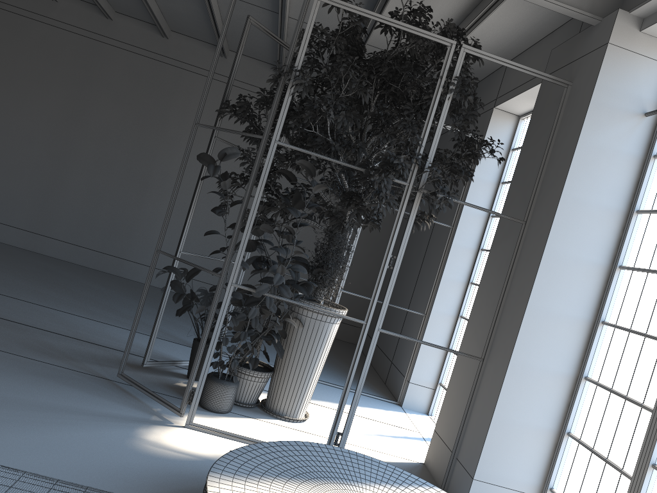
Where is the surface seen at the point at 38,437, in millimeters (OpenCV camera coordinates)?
(-1761, 1160, 3459)

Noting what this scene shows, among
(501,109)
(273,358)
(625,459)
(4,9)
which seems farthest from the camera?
(4,9)

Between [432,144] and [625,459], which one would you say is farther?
[432,144]

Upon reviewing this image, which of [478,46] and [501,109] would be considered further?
[501,109]

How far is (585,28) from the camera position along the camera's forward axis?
501 cm

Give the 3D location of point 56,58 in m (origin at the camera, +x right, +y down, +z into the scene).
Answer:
(-4.61, -3.18, 9.63)

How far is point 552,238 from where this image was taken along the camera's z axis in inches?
162

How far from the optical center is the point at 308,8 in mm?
7021

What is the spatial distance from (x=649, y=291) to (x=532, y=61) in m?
3.21

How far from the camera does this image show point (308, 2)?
4266 millimetres

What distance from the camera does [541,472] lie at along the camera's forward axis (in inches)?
165

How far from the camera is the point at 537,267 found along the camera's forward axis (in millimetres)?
4125

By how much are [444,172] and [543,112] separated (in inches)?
38.3

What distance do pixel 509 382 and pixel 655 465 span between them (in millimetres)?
1068

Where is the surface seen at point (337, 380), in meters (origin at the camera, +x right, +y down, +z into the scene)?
(0.12, 1.70, 7.18)

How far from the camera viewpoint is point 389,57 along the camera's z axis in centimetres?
466

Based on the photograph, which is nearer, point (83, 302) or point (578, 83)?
point (578, 83)

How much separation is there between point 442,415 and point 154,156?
6.98 m

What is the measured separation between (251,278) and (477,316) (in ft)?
19.1

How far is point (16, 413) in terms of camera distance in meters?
3.69

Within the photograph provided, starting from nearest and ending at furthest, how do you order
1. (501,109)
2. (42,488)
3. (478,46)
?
(42,488) < (478,46) < (501,109)

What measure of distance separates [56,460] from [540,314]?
3298 millimetres

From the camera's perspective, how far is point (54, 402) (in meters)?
4.02
